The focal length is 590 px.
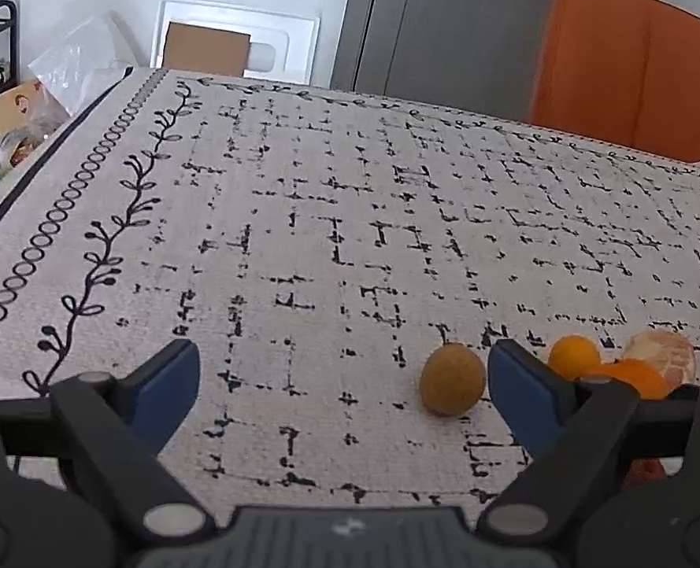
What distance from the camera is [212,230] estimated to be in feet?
0.926

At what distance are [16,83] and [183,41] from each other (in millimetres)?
574

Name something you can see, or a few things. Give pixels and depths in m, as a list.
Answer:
- white cloth (314, 235): 0.294 m

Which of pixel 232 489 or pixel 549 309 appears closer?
pixel 232 489

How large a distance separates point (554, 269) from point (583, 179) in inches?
6.09

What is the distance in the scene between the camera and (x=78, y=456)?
0.257 feet

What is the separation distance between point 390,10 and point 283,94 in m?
1.264

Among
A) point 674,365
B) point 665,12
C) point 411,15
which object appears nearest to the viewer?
point 674,365

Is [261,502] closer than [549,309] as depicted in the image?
Yes

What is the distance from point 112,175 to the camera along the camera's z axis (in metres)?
0.302

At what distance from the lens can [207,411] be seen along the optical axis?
0.642ft

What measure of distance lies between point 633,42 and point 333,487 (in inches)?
32.03

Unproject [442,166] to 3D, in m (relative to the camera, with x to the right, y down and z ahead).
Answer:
(0.065, -0.081, 0.398)

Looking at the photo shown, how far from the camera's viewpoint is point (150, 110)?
376 millimetres

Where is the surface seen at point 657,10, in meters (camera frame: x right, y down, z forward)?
(0.489, -0.416, 0.757)

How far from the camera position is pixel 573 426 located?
8.5cm

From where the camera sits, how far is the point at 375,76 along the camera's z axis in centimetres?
165.6

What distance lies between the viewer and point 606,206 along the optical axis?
403 mm
